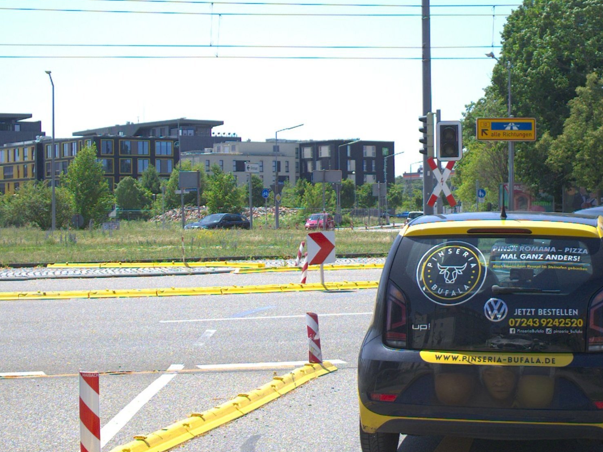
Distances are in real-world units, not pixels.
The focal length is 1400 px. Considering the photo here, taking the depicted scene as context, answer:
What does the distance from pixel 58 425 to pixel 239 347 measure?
16.7 feet

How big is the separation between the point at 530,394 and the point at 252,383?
15.8ft

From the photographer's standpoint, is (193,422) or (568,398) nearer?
(568,398)

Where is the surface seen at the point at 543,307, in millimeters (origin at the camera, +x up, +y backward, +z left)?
(-431, -7405, -1280)

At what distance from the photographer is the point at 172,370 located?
12.9 meters

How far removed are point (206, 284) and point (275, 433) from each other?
14394mm

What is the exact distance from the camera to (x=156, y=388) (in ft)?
38.1

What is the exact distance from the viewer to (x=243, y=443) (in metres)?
9.02

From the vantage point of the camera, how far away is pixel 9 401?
35.7 feet

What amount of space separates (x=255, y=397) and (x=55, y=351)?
4.26 meters

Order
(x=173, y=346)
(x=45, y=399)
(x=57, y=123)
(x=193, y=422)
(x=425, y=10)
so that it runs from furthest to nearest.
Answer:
(x=425, y=10) → (x=173, y=346) → (x=45, y=399) → (x=193, y=422) → (x=57, y=123)

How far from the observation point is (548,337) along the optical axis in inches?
291

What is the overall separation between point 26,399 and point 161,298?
9.88 metres

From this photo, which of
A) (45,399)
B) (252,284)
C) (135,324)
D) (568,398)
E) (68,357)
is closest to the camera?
(568,398)

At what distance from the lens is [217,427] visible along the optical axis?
9552 millimetres

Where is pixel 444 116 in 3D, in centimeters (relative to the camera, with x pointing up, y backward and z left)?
(276, -3543, -363)

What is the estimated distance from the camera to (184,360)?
13.6 m

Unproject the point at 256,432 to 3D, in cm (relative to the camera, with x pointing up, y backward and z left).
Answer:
(-139, -946, 31)

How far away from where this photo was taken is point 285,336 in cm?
1563

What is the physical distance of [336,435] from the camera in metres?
9.36

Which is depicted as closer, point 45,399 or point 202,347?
point 45,399

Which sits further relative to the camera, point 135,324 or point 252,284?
point 252,284

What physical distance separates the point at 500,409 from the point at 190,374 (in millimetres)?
5506
